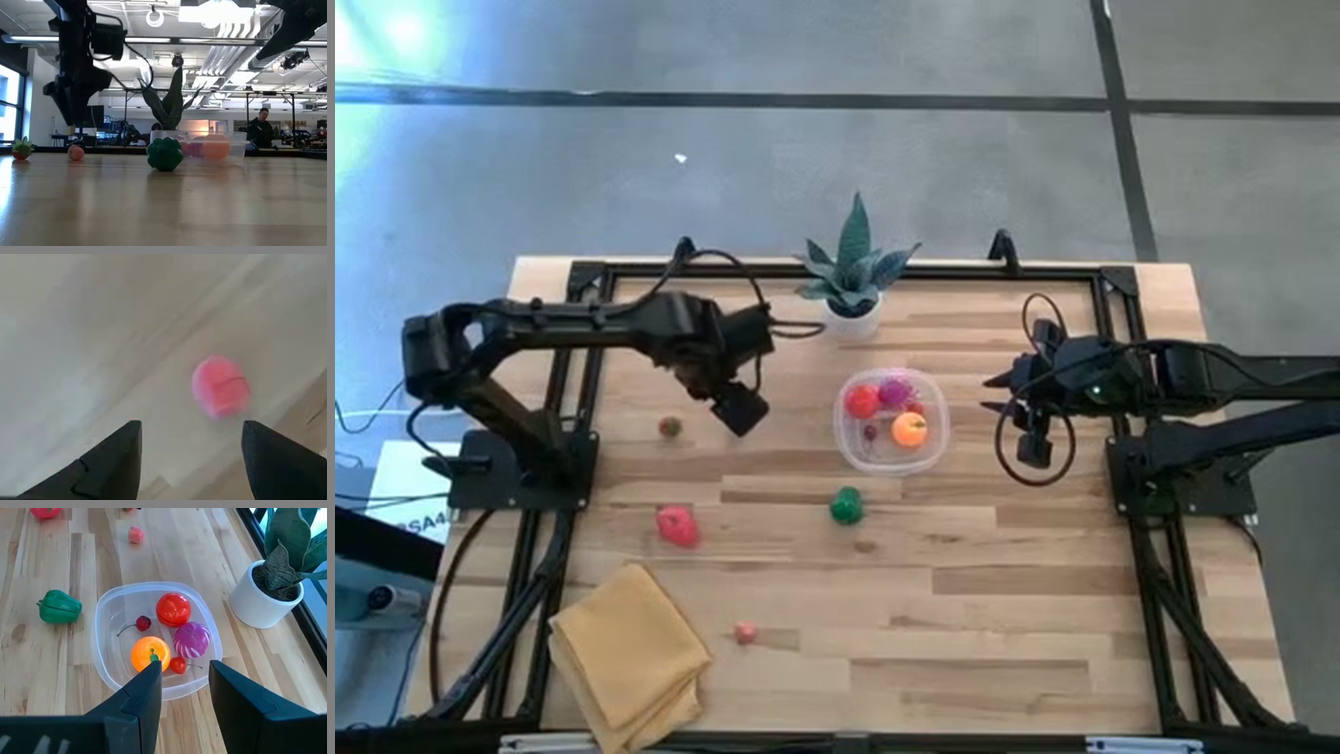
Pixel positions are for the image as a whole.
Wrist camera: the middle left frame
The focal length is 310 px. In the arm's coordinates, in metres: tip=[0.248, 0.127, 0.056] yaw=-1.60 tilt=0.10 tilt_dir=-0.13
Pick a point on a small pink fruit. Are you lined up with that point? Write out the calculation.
Small pink fruit: at (220, 387)
Where the gripper would land: (185, 379)
Offset right in the image ≈ 0.020 m
Offset up in the image ≈ -0.002 m
Image right, in the arm's axes = (cos(yaw), sin(yaw)) = (cos(-1.60), sin(-1.60)) = (-0.029, -1.000)
Image up, in the arm's axes = (-sin(yaw), cos(yaw)) = (1.000, -0.029)
Move = offset right × image right + offset up × image up = 0.020 × (-0.029, -1.000) + (-0.002) × (1.000, -0.029) = (-0.003, -0.020) m
New position = tip + move = (0.248, 0.127) + (-0.003, -0.020) = (0.245, 0.107) m
Distance to move = √((-0.003)² + (-0.020)²) = 0.02022 m
Lined up (within 0.02 m)? 0.02022 ≥ 0.02, so no
